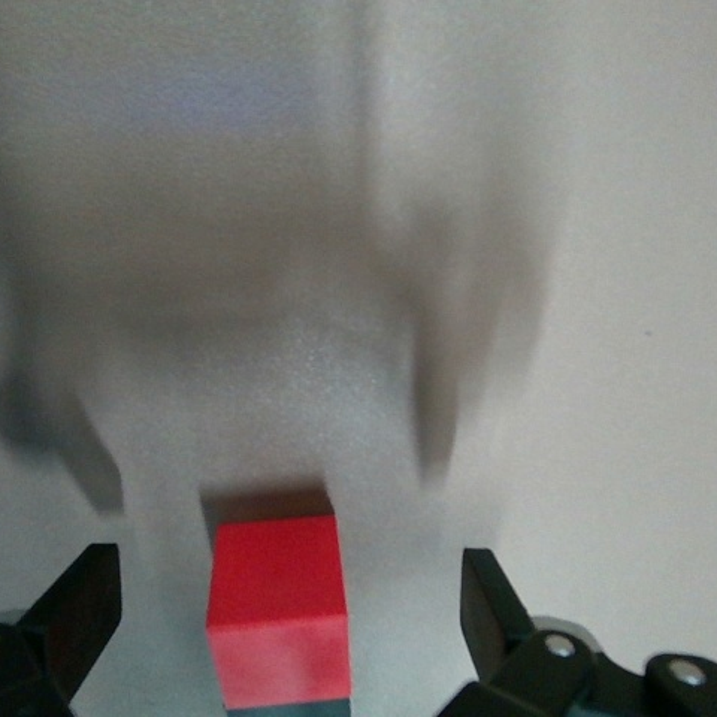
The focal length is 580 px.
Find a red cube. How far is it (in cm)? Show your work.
Pixel: (275, 626)
Endpoints: (207, 619), (345, 605)
Size in the image = sqrt((345 - 207)**2 + (619 - 605)**2) = 139 px
Actual size ~ 3.2 cm
Distance = focal length * actual size / size in the image = 580 * 3.2 / 139 = 13.4 cm
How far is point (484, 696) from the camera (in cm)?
8.4
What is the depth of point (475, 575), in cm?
13.6
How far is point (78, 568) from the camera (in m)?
0.13
